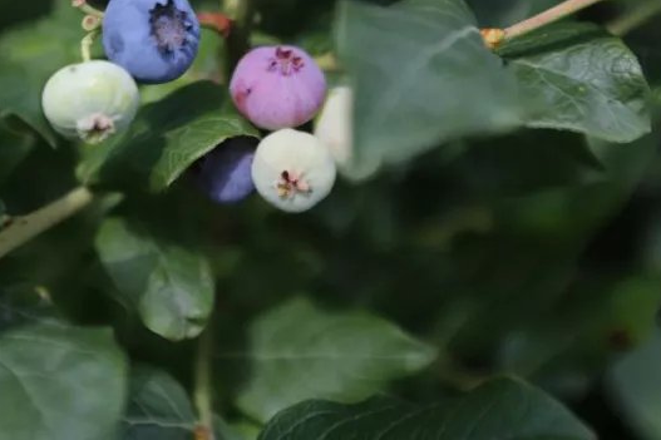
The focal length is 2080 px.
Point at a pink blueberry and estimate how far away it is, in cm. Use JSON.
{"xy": [279, 87], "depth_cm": 27.4}
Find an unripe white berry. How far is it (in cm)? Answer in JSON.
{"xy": [90, 100], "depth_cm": 26.7}
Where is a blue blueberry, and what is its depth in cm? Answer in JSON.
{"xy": [151, 31], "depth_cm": 27.1}
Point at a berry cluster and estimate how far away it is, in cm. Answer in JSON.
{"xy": [269, 69], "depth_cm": 27.5}
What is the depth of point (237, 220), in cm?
33.3
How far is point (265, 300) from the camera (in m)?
0.326
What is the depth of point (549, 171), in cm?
33.5
